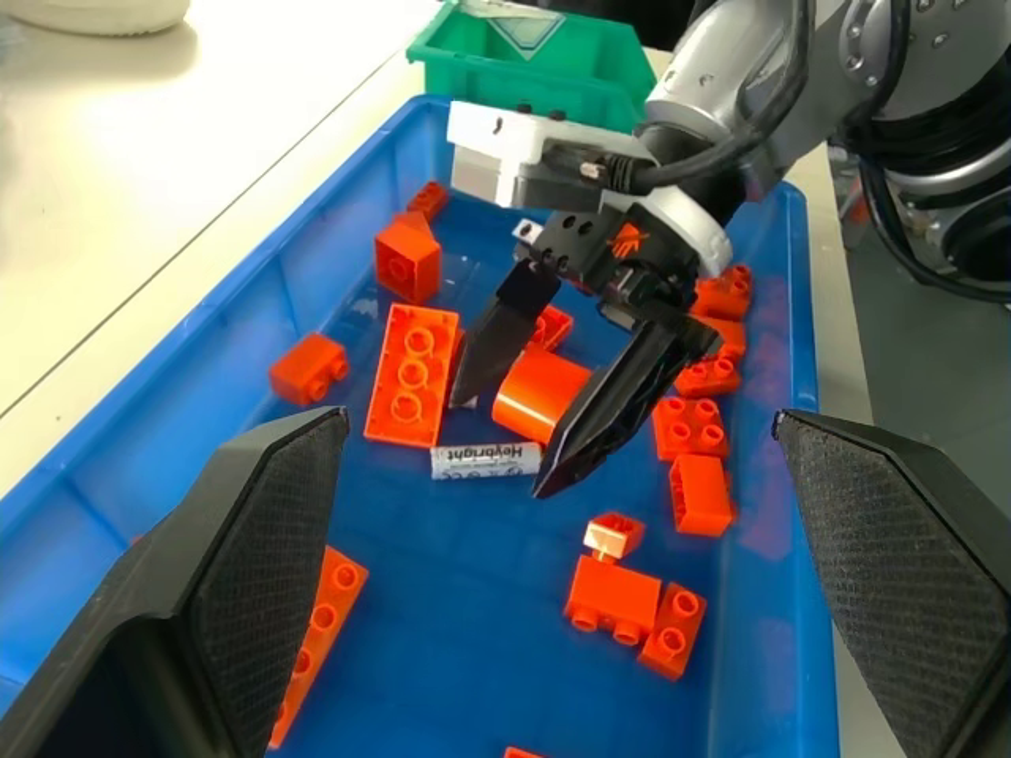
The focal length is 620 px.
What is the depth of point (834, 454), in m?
0.086
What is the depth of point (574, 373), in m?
0.269
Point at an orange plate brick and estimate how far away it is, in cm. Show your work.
Pixel: (413, 375)
Opposite edges: (399, 443), (426, 308)
Size in pixels = √((426 − 399)² + (443 − 308)²) = 138 px
True size ≈ 5.9 cm
Depth = focal length × true size / size in pixels = 620 × 5.9 / 138 = 26.5 cm
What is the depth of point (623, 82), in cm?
46.8
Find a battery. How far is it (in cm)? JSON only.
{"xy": [511, 458], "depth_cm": 25.6}
